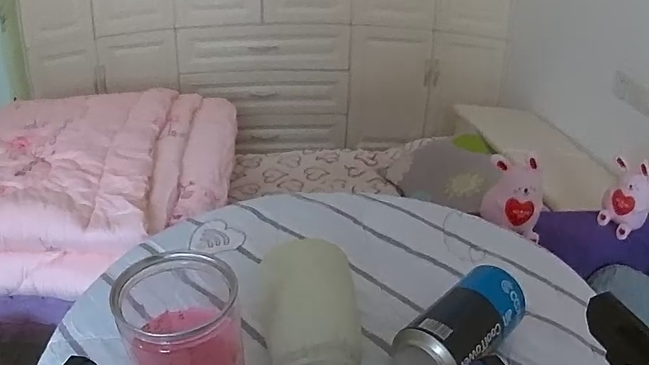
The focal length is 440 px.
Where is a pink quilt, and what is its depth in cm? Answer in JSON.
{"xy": [55, 187], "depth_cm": 92.0}
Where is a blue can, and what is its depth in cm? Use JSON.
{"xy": [478, 312], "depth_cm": 29.9}
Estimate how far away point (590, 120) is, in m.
1.263
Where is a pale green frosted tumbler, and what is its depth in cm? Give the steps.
Location: (308, 309)
Edge pixels: (263, 326), (357, 308)
Span in the image = sqrt((357 - 263)**2 + (326 - 308)**2) = 96 px
Actual span ~ 7.0 cm
Depth = focal length * actual span / span in the image = 440 * 7.0 / 96 = 32.1 cm
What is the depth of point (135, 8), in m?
1.707
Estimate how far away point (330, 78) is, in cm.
193.1
